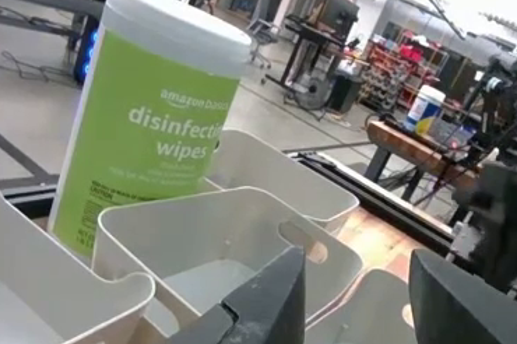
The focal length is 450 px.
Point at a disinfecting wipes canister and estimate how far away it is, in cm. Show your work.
Pixel: (169, 52)
Edge pixels: (79, 109), (211, 154)
Size in the image = √((211 − 79)² + (154 − 109)²) = 139 px
True size ≈ 9.8 cm
Depth = focal length × true size / size in the image = 450 × 9.8 / 139 = 31.7 cm
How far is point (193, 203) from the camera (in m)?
0.38
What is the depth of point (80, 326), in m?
0.28
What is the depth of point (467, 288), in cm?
8.3
